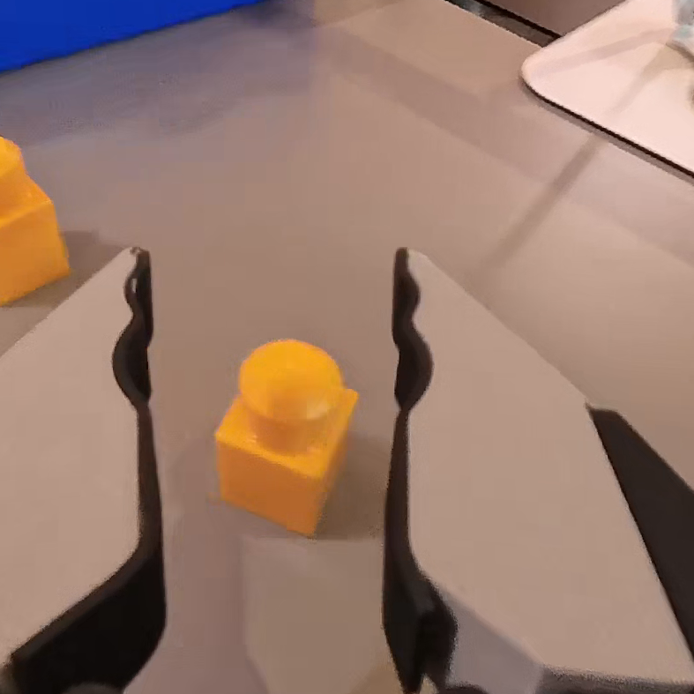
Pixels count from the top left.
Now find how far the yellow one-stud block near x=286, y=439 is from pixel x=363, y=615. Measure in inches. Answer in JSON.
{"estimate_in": 2.3}
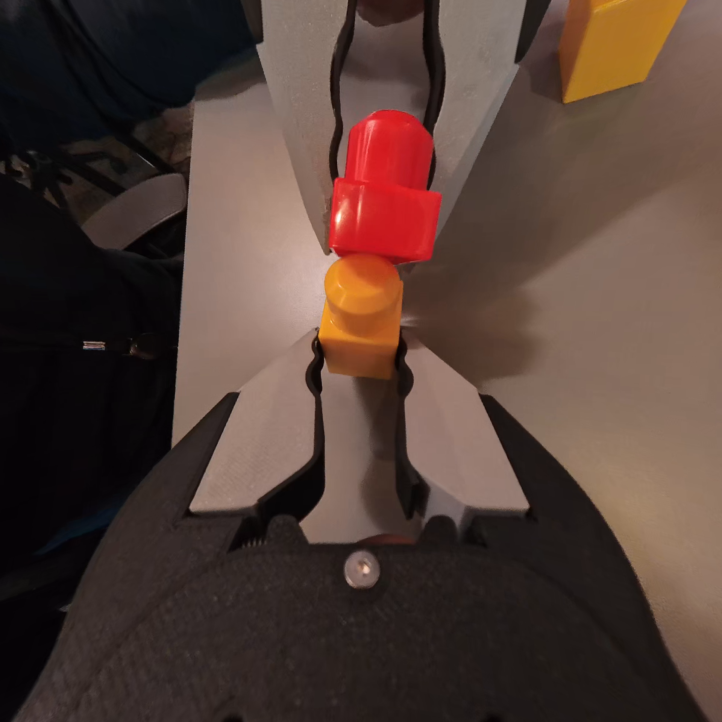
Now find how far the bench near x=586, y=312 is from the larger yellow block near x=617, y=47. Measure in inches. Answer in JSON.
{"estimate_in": 4.2}
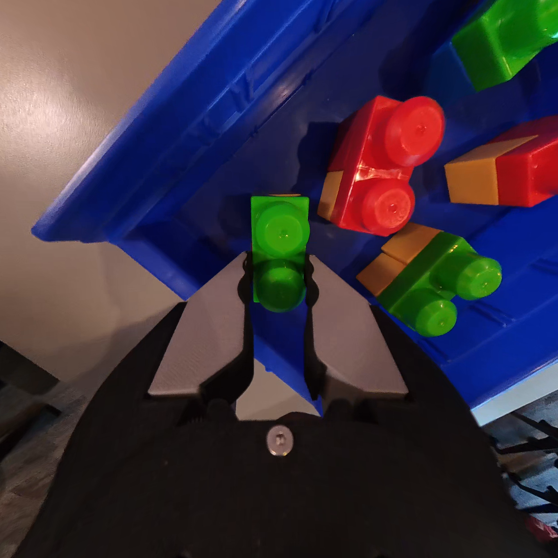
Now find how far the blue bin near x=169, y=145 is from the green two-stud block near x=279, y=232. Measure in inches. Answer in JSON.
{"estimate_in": 2.2}
